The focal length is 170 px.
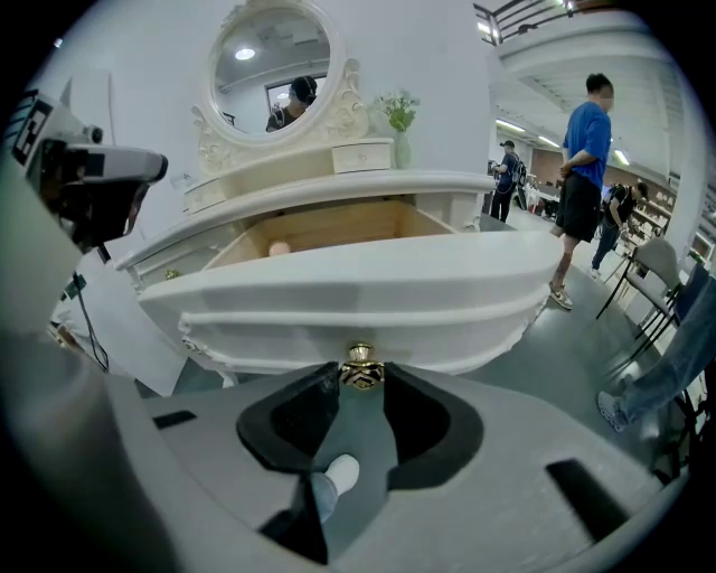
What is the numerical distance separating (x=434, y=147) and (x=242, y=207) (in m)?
0.702

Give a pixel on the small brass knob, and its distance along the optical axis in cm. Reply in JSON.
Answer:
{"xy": [361, 369], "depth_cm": 9.9}

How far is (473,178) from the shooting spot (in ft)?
0.765

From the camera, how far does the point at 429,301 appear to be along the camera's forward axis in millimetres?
97

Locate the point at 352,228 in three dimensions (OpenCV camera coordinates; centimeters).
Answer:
(-1.7, -11.7, 36.7)

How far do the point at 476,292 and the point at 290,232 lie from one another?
36.3 centimetres

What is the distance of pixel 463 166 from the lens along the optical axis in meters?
0.583

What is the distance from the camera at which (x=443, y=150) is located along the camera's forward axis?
53.7 cm

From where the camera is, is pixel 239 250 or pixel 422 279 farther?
pixel 239 250

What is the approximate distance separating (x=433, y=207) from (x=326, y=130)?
496mm

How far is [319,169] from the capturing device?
51.8cm

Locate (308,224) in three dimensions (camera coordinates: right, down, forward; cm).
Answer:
(-11.4, -12.4, 34.8)

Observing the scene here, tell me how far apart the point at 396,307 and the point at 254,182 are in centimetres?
67.2

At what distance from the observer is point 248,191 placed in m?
0.509

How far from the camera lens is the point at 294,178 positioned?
0.526 meters

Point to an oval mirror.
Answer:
(274, 66)

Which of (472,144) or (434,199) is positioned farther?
(472,144)

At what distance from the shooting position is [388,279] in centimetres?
9.2

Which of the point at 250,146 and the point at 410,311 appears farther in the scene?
the point at 250,146
